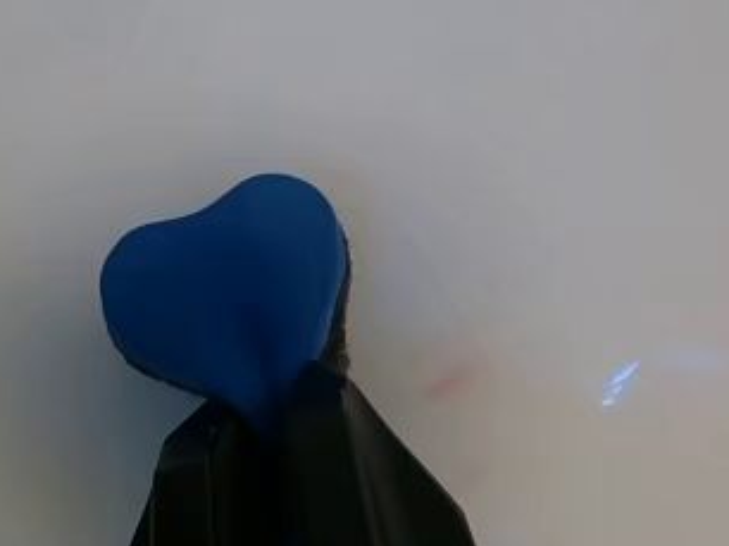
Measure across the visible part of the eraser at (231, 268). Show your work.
True size ≈ 3.4 cm
Edges: (178, 386), (275, 174)
Apparent size = √((275 − 178)² + (386 − 174)²) = 233 px
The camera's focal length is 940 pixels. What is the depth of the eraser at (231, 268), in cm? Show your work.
Distance from the camera = focal length × true size ÷ apparent size = 940 × 3.4 ÷ 233 = 13.7 cm
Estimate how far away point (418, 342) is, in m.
0.166
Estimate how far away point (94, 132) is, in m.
0.192
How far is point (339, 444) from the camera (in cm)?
10.0
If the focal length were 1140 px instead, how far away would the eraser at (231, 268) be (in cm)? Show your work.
Distance from the camera = focal length × true size ÷ apparent size = 1140 × 3.4 ÷ 233 = 16.6 cm
